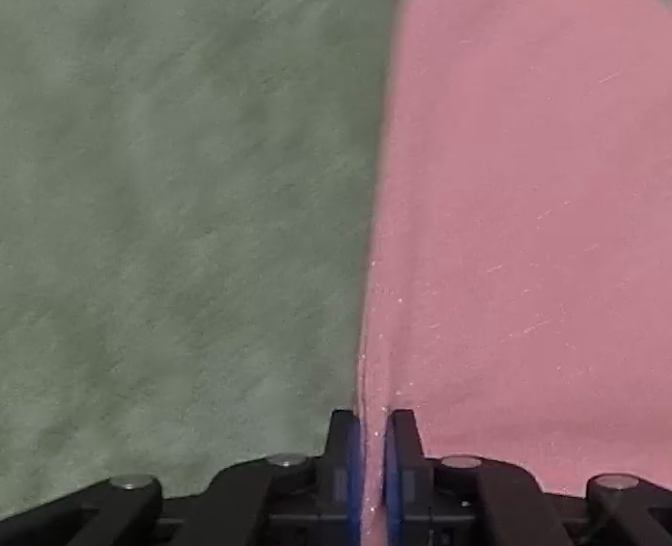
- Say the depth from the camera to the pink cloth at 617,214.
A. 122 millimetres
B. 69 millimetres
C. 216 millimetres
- C. 216 millimetres
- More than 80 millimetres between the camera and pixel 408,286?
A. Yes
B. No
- A. Yes
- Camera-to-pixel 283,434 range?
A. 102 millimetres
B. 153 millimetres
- B. 153 millimetres
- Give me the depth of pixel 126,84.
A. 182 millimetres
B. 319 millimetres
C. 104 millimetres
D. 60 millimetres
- A. 182 millimetres
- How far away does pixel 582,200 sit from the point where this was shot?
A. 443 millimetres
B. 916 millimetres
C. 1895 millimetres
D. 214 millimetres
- D. 214 millimetres
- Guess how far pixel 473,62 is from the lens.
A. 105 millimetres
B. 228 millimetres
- B. 228 millimetres
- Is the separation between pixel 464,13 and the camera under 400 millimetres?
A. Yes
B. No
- A. Yes
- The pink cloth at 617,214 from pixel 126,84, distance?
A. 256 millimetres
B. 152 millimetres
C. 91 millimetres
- B. 152 millimetres
